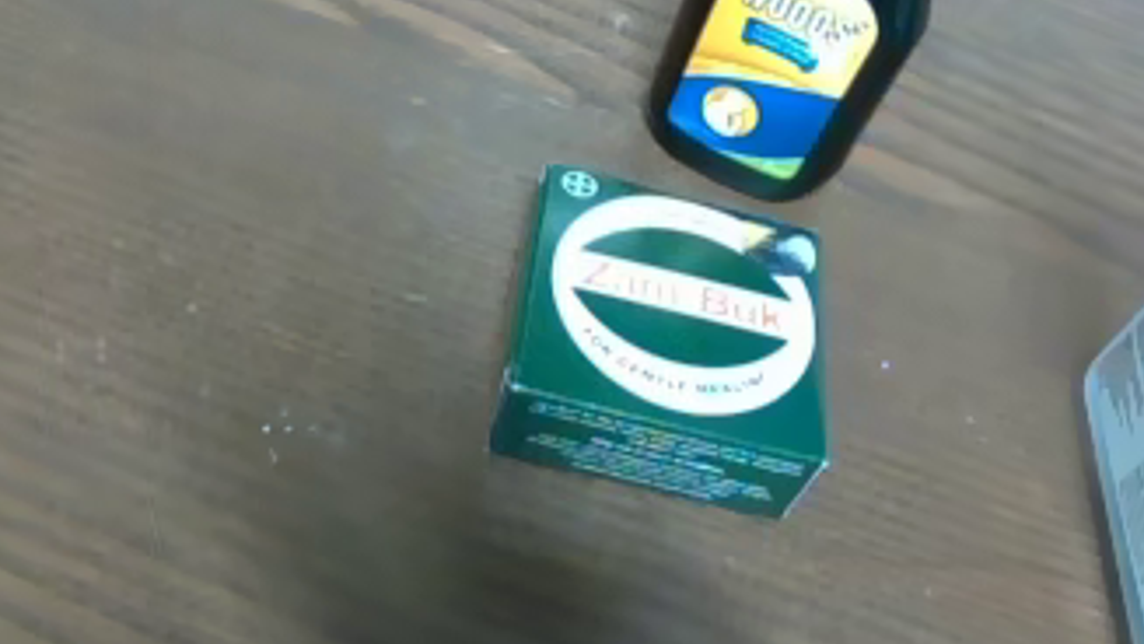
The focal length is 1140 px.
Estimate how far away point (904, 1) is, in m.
0.246
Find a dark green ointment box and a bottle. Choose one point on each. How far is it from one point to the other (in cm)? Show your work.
Dark green ointment box: pixel (666, 365), depth: about 22.4 cm
Bottle: pixel (799, 29), depth: about 25.2 cm
Offset in the image plane: about 8.3 cm
Depth offset = 25.2 - 22.4 = 2.8 cm
Distance = sqrt(offset in the image plane^2 + depth offset^2) = sqrt(8.3^2 + 2.8^2) = 8.8 cm
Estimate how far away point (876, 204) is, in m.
0.298
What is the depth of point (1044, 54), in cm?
35.1
